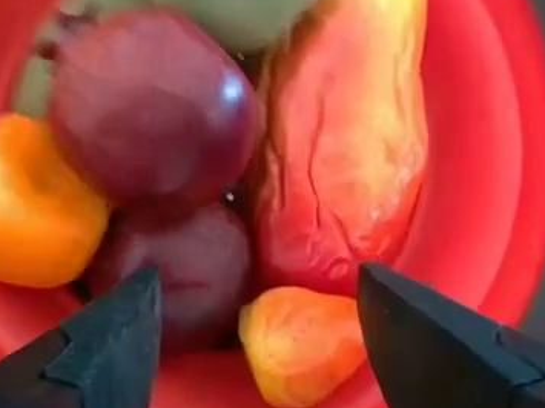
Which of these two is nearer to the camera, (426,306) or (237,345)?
(426,306)

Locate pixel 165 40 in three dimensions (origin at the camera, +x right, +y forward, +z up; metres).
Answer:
(-0.020, 0.092, 0.031)

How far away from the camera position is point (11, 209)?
102 millimetres

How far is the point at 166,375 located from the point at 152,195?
48 mm

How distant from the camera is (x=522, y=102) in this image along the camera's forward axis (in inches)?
5.95

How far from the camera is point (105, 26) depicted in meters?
0.096

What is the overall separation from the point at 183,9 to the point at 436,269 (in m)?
0.097

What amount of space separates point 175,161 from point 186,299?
0.038m

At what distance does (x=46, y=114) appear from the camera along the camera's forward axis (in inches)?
3.90

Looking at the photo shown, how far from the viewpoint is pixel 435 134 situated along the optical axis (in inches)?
6.21

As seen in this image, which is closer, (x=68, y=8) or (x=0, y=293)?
(x=0, y=293)

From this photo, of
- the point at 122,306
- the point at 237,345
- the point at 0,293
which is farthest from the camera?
the point at 237,345

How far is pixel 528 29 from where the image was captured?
0.149 metres

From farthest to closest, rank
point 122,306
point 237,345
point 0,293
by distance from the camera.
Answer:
point 237,345 → point 0,293 → point 122,306

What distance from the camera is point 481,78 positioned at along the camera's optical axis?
0.155 m

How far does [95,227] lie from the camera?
0.113 m

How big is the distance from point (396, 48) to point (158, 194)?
0.253ft

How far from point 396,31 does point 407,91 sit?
16mm

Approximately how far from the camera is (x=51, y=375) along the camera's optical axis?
5.8 cm

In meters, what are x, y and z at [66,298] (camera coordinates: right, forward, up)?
(-0.051, 0.119, -0.024)

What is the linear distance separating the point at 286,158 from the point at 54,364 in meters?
0.082

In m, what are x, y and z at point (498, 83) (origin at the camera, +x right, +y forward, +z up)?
(0.065, 0.154, 0.035)

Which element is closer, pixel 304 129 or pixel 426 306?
pixel 426 306
